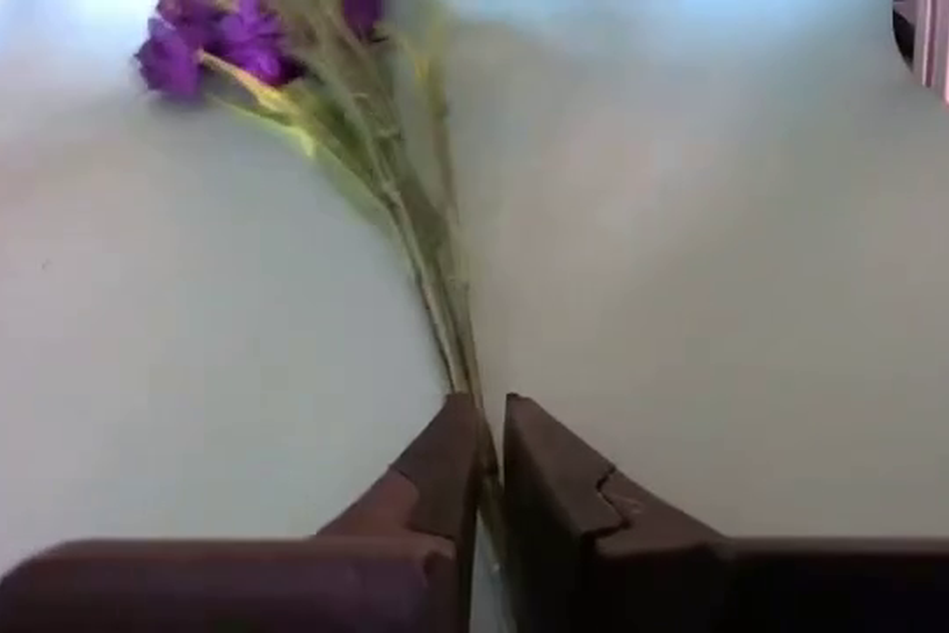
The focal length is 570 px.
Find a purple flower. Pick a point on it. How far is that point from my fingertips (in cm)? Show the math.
Where the fingertips would meet: at (486, 421), depth ≈ 11.0 cm
Purple flower: at (169, 62), depth ≈ 22.3 cm
Forward = object depth - fingertip depth = 22.3 - 11.0 = 11.3 cm
Right of the fingertips ≈ -11.4 cm
Down from the fingertips ≈ -12.1 cm
Straight-line distance = √(forward² + right² + down²) = √(11.3² + (-11.4)² + (-12.1)²) = 20.1 cm
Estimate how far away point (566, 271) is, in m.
0.145
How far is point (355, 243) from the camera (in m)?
0.162
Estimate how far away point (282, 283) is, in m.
0.152
